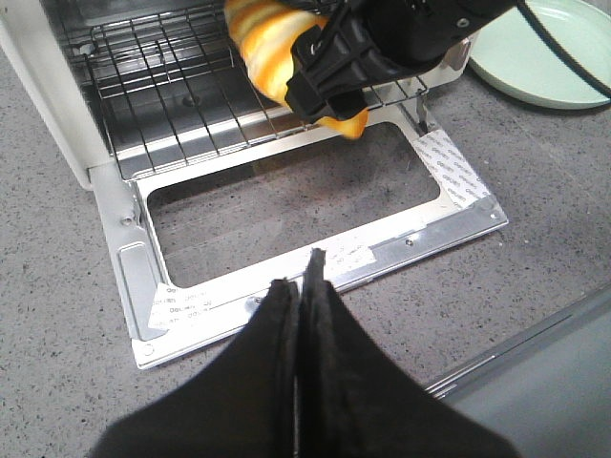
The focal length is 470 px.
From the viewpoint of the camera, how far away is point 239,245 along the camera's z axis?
14.89 inches

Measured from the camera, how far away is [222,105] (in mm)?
405

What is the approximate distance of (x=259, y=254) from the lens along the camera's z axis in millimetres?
375

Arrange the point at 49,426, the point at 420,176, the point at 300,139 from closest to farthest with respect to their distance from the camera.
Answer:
the point at 49,426, the point at 300,139, the point at 420,176

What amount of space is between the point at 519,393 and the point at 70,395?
0.991 feet

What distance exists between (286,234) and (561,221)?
0.777ft

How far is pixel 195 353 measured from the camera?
13.01 inches

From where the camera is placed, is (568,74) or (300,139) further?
(568,74)

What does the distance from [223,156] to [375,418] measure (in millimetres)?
334

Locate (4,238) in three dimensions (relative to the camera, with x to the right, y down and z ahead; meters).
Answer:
(-0.239, 0.024, 0.373)

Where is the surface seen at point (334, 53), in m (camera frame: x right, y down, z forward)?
(0.015, -0.081, 0.248)

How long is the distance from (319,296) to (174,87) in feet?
1.171

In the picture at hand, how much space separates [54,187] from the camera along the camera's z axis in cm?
40.2

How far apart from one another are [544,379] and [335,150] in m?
0.248

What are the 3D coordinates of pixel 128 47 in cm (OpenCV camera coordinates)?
(-16.3, -14.7, 43.3)

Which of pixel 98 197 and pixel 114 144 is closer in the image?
pixel 98 197

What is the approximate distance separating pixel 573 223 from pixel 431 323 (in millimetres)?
164

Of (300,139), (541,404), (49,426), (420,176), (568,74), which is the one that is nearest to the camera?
(49,426)

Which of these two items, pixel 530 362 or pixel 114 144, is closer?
pixel 530 362

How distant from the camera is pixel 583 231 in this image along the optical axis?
0.401 m

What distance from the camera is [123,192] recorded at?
35.4 cm

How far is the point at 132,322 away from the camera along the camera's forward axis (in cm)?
30.2

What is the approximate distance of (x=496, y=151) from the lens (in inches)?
17.61
